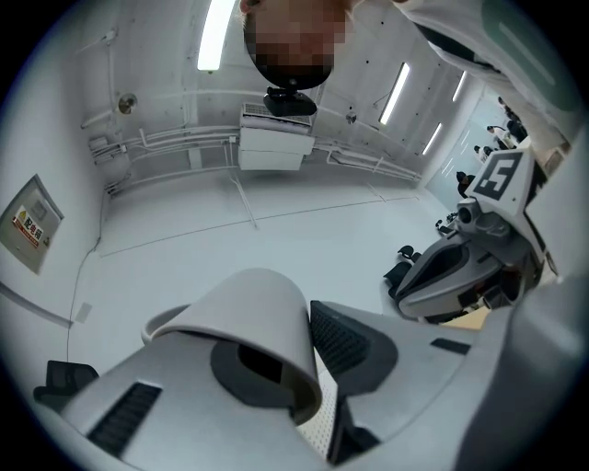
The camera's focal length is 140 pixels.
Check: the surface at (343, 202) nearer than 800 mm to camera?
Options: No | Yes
No
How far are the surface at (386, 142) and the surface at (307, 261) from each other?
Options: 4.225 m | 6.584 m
4.225 m
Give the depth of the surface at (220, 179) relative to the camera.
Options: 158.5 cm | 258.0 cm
158.5 cm
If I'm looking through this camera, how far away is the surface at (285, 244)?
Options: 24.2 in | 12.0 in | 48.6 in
48.6 in
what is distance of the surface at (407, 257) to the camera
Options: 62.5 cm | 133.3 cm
133.3 cm
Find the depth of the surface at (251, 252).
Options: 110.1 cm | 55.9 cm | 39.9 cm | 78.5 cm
110.1 cm
